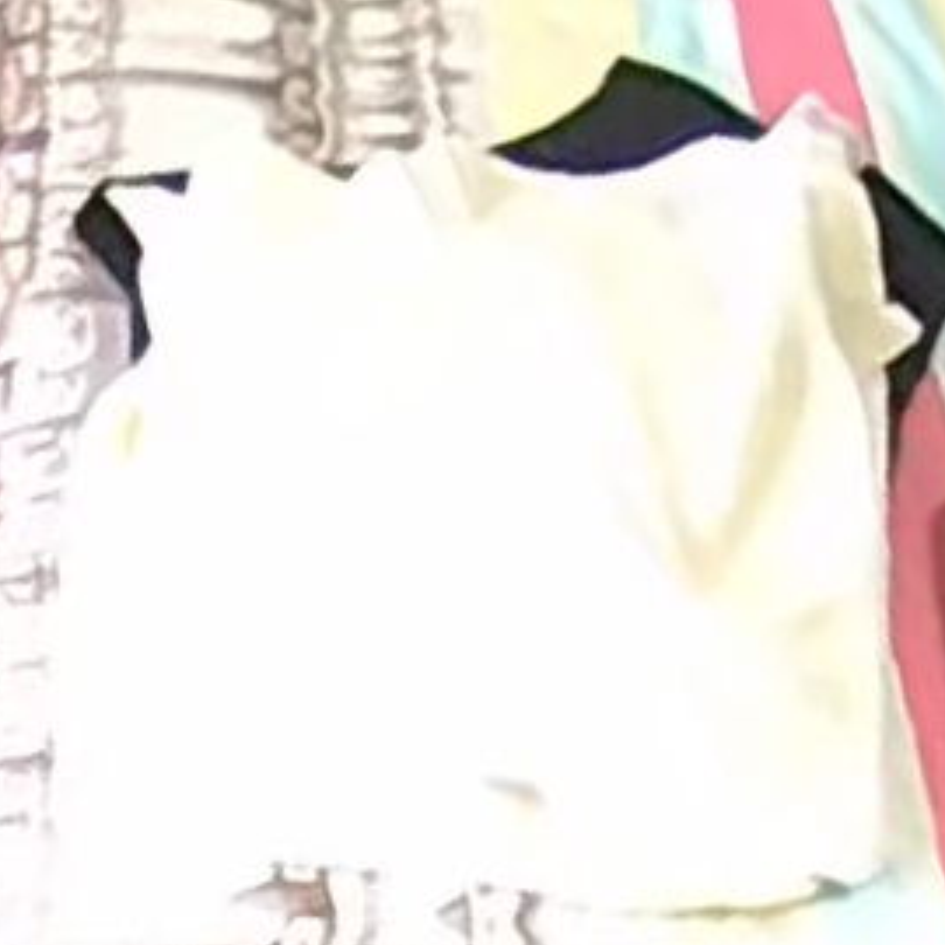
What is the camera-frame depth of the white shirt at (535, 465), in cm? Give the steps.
Edges: (61, 518), (887, 518)
Actual span across the view ≈ 27.4 cm
Apparent span = 887 - 61 = 826 px
Focal length ≈ 2290 px
Depth = focal length × actual span / apparent span = 2290 × 27.4 / 826 = 76.0 cm
